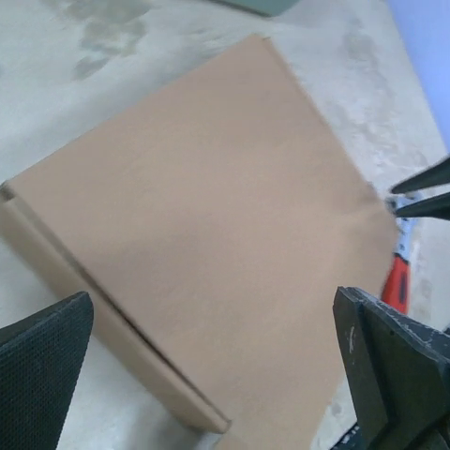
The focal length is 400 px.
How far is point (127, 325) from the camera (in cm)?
22.1
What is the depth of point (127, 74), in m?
0.33
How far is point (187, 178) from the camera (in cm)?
26.6
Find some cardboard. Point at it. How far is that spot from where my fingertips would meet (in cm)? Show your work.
Where the fingertips would meet: at (218, 294), depth ≈ 14.8 cm
Cardboard: at (202, 215), depth ≈ 26.6 cm
Forward = object depth − fingertip depth = 26.6 − 14.8 = 11.8 cm
Right of the fingertips ≈ -1.7 cm
Down from the fingertips ≈ -3.3 cm
Straight-line distance = √(forward² + right² + down²) = √(11.8² + (-1.7)² + (-3.3)²) = 12.4 cm
